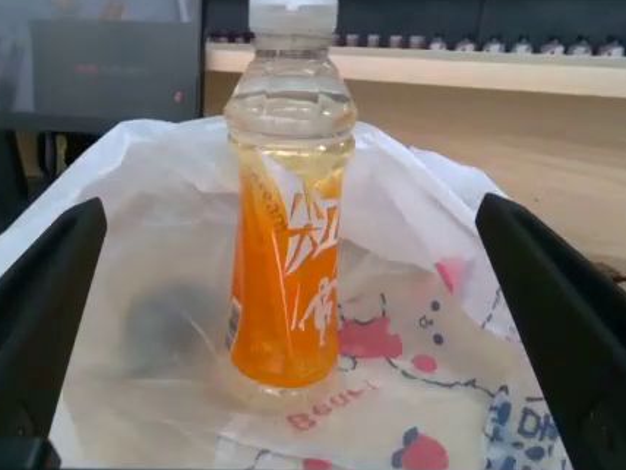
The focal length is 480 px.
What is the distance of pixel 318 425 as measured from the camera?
26.7cm

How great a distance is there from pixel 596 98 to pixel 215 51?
330 millimetres

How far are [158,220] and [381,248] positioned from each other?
15.0cm

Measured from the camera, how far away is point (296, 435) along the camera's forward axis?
0.847 ft

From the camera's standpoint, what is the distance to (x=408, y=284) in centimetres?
34.3

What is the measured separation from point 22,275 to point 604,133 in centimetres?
47.8

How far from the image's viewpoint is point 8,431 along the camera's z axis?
66 mm

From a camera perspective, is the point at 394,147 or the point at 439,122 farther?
the point at 439,122

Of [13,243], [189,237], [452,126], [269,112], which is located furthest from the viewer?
[452,126]

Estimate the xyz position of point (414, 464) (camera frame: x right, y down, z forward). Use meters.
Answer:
(0.051, 0.118, 0.252)

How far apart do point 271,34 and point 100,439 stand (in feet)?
0.700

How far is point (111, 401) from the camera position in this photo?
253 mm

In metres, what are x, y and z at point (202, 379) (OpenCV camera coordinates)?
(-0.066, 0.087, 0.278)

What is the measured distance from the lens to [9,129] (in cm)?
42.7

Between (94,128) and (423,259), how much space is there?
31.8 centimetres

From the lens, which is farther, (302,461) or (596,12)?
(596,12)

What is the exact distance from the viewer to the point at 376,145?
31.7cm

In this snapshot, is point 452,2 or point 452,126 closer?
point 452,126

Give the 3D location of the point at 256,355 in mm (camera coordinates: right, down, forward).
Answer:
(-32, 67, 262)

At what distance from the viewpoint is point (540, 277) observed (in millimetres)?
101

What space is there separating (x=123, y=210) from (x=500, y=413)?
9.45 inches

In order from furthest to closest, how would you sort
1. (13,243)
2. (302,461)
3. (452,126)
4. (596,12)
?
(596,12), (452,126), (302,461), (13,243)

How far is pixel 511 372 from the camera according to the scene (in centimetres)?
29.0
